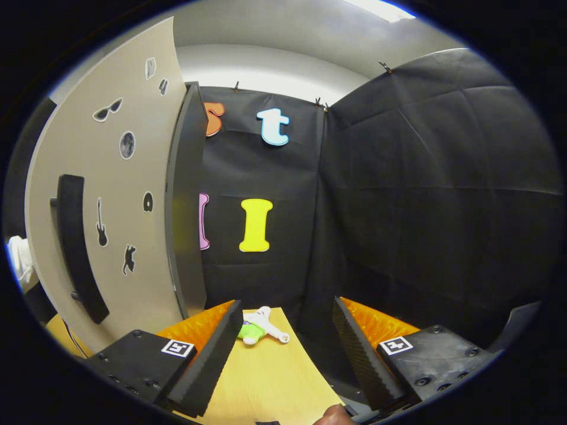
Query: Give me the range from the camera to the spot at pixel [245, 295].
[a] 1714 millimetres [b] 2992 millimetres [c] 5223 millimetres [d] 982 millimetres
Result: [d]
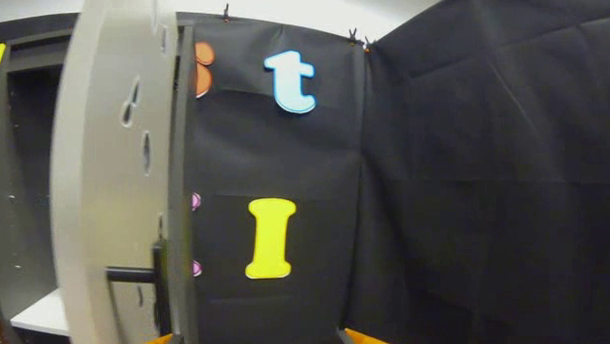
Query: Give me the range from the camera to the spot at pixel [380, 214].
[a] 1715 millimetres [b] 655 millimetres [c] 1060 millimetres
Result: [c]
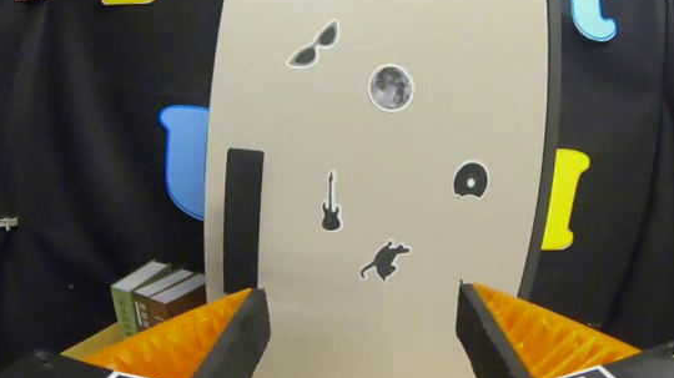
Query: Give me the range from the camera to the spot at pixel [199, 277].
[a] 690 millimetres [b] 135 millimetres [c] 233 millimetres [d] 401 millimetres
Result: [a]
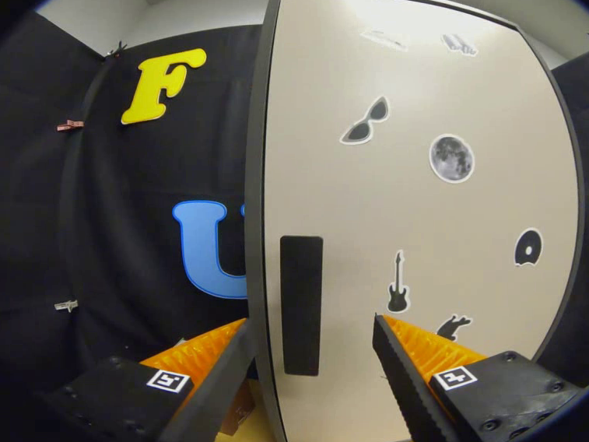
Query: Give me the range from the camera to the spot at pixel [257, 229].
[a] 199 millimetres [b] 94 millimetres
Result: [a]
